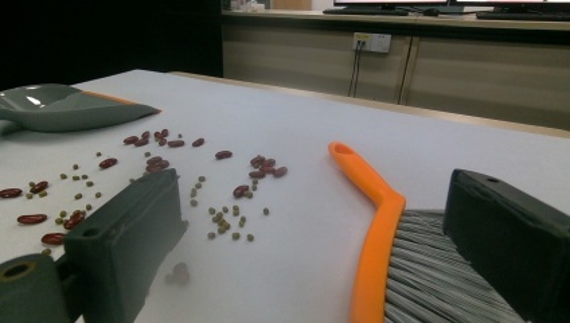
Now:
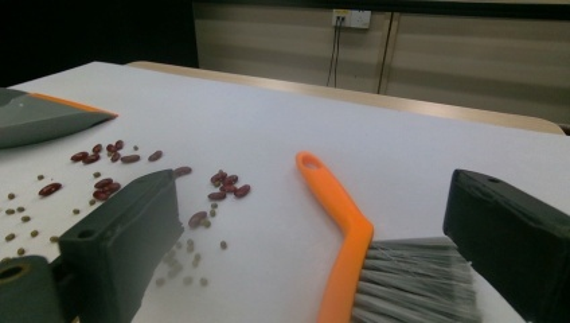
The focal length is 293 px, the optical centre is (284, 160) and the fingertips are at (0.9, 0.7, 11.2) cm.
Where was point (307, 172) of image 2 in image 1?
[340, 157]
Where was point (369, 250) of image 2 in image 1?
[402, 217]
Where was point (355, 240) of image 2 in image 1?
[389, 207]
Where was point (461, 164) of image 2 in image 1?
[485, 161]
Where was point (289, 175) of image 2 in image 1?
[323, 161]
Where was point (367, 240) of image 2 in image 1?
[400, 210]
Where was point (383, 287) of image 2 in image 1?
[418, 244]
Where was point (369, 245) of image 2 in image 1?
[401, 213]
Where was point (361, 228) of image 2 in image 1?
[393, 201]
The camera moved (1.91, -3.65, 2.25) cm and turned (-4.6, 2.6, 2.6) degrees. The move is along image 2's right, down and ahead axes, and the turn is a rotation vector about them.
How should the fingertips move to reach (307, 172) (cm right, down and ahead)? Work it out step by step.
In image 1: (340, 157)
Lens distortion: small
Corrected for the turn = (340, 157) rotated by (4.6, -2.6, -2.6) degrees = (326, 131)
Disparity in y = 131 − 172 = -41 px
Pixels from centre = 131 − 160 = -29 px
Depth = (focal length × move down − pixels from centre × move ahead) ÷ disparity = (293 × (-3.65) − (-29) × 2.25) ÷ (-41) = (-1069.45 − (-65.25)) ÷ (-41) = -1004.2 ÷ (-41) = 24.5 cm
Right of the camera = (x − centre x) × depth ÷ focal length = (307 − 284) × 24.5 ÷ 293 = 1.9 cm
Down from the camera = (y − centre y) × depth ÷ focal length = (172 − 160) × 24.5 ÷ 293 = 1.0 cm
From the fingertips = (right, down, depth) − fingertips = (1.9, 1.0, 24.5) − (0.9, 0.7, 11.2) = (1.0, 0.3, 13.3) cm
Between the fingers? no
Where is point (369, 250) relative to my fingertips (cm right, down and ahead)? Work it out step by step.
In image 1: (402, 217)
Lens distortion: small
Corrected for the turn = (402, 217) rotated by (4.6, -2.6, -2.6) degrees = (387, 187)
Disparity in y = 187 − 250 = -63 px
Pixels from centre = 187 − 160 = 27 px
Depth = (focal length × move down − pixels from centre × move ahead) ÷ disparity = (293 × (-3.65) − 27 × 2.25) ÷ (-63) = (-1069.45 − 60.75) ÷ (-63) = -1130.2 ÷ (-63) = 17.9 cm
Right of the camera = (x − centre x) × depth ÷ focal length = (369 − 284) × 17.9 ÷ 293 = 5.2 cm
Down from the camera = (y − centre y) × depth ÷ focal length = (250 − 160) × 17.9 ÷ 293 = 5.5 cm
From the fingertips = (right, down, depth) − fingertips = (5.2, 5.5, 17.9) − (0.9, 0.7, 11.2) = (4.3, 4.8, 6.7) cm
Between the fingers? no
